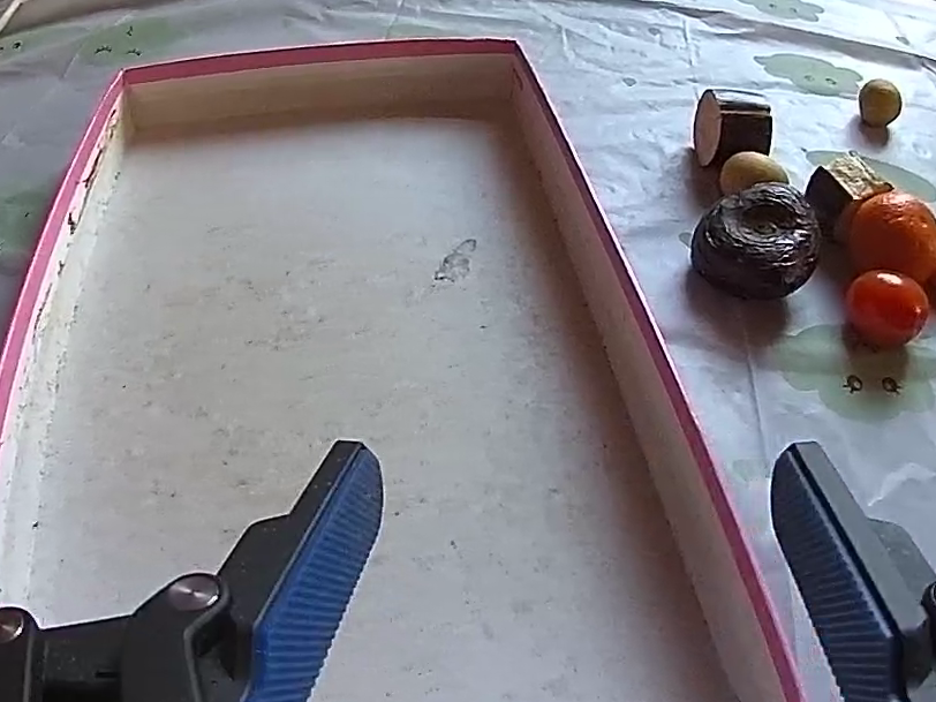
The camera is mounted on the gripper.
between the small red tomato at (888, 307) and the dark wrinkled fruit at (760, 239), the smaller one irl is the small red tomato.
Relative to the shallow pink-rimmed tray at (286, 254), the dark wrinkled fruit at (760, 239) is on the right in the image.
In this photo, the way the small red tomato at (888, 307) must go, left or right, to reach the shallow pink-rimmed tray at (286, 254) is left.
